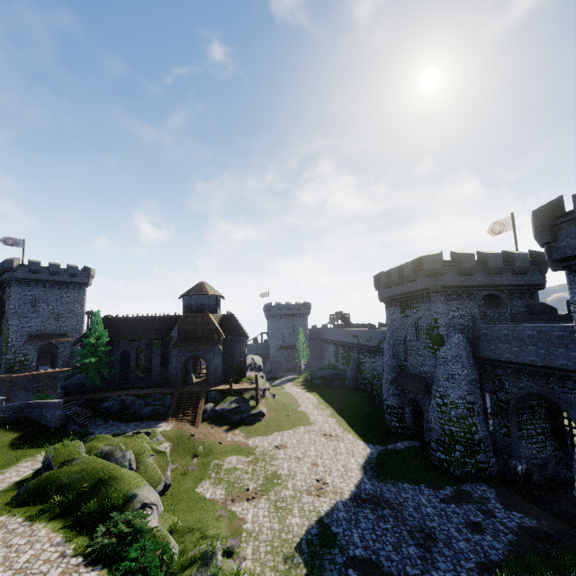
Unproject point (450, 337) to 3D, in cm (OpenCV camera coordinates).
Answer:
(1345, 406, 2384)

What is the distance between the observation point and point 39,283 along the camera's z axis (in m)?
46.4

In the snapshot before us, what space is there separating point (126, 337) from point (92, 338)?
3745mm

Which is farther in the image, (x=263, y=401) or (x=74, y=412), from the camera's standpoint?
(x=263, y=401)

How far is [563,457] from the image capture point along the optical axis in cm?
2108

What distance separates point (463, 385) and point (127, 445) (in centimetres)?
2610

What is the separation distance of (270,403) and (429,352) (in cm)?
2151

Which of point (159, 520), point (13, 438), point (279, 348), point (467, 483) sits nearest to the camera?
point (159, 520)

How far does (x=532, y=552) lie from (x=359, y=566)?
8822 mm

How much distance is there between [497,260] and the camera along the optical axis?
2438 centimetres

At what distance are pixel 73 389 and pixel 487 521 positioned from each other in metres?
40.1

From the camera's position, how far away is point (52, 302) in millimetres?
47500

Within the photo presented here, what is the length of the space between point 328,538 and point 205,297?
102ft

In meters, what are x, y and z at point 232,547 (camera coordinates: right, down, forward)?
(-2.75, 12.90, 14.31)

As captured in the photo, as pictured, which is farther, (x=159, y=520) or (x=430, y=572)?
(x=159, y=520)

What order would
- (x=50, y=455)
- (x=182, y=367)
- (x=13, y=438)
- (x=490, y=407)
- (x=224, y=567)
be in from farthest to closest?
1. (x=182, y=367)
2. (x=13, y=438)
3. (x=490, y=407)
4. (x=50, y=455)
5. (x=224, y=567)

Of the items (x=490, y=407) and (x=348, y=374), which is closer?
(x=490, y=407)

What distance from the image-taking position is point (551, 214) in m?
14.5

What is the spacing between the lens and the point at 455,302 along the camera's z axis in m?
24.5

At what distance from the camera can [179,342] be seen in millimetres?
35781

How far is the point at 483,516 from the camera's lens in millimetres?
16953

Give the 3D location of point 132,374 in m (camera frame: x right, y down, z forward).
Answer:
(-20.33, 11.37, 37.72)

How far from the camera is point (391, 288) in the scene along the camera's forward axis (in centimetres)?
3109
